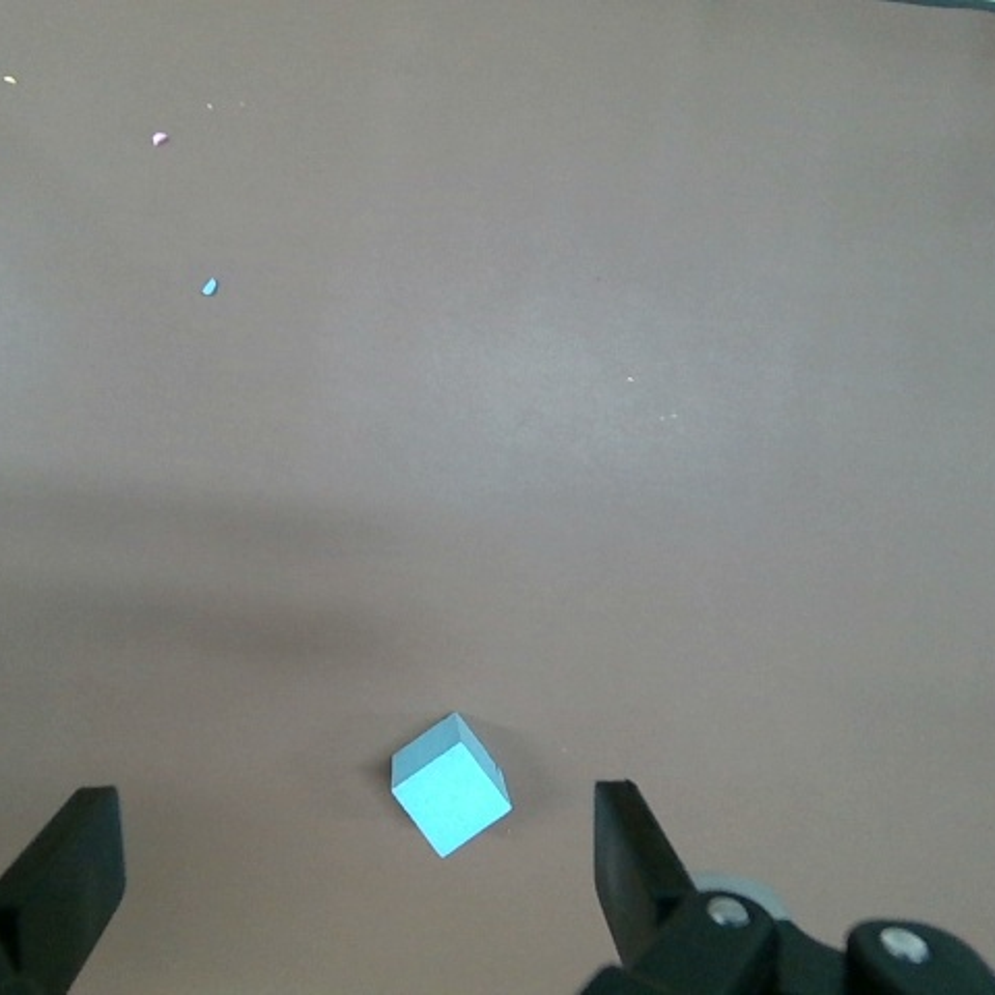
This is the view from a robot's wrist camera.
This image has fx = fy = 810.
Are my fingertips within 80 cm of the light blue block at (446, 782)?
yes
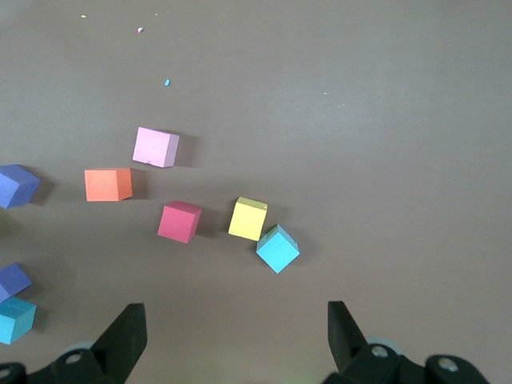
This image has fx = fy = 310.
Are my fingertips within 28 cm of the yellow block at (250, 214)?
no
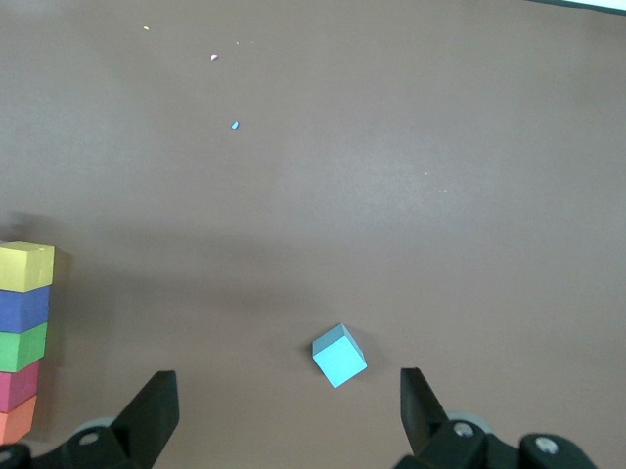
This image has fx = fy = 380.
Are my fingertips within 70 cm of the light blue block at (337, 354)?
yes
